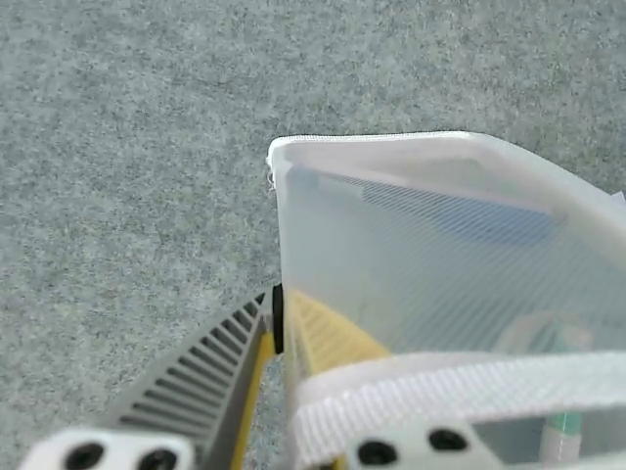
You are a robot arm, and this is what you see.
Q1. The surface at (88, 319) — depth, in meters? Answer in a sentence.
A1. The surface at (88, 319) appears at a camera distance of 0.237 meters.

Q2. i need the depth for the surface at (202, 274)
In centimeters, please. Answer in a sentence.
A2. The surface at (202, 274) appears at a camera distance of 24.0 centimeters.

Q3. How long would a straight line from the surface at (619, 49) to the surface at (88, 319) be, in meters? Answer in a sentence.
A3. Measured in 3D, the distance from the surface at (619, 49) to the surface at (88, 319) is 0.333 meters.

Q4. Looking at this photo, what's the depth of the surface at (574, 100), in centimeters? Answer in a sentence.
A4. The camera sees the surface at (574, 100) at a depth of 25.0 centimeters.

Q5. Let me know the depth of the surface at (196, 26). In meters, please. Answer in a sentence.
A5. The distance between the lens and the surface at (196, 26) is 0.238 meters.

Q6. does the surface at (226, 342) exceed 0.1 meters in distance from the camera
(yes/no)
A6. no

